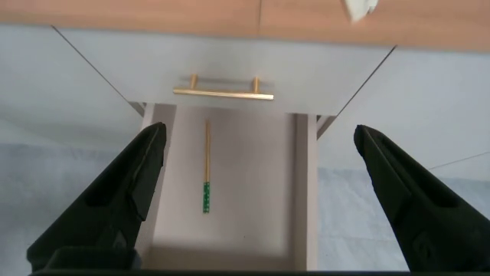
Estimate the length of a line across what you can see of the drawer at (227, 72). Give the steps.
Actual size ~ 40.9 cm
Endpoints: (94, 65), (363, 81)
Apparent size = sqrt((363 - 94)**2 + (81 - 65)**2) = 269 px
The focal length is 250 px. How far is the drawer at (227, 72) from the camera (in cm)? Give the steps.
Distance from the camera = focal length * actual size / apparent size = 250 * 40.9 / 269 = 38.0 cm
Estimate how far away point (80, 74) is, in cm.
40.7
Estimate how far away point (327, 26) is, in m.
0.258
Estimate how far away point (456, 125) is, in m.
0.508
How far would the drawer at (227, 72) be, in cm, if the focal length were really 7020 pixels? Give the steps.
Distance from the camera = focal length * actual size / apparent size = 7020 * 40.9 / 269 = 1067.4 cm
